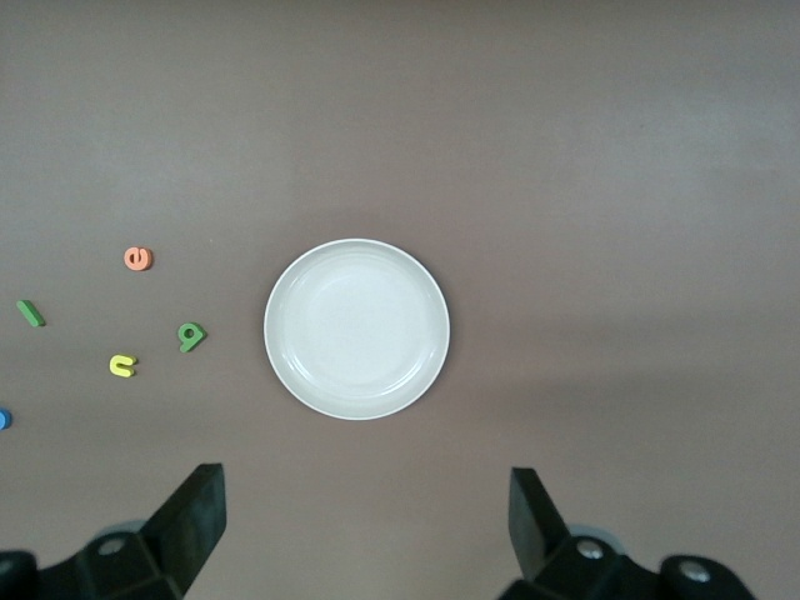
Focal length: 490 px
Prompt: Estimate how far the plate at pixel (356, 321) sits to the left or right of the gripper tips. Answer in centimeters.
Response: Roughly 3.7 cm to the left.

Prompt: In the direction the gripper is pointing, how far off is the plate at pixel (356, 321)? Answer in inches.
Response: 14.8 in more.

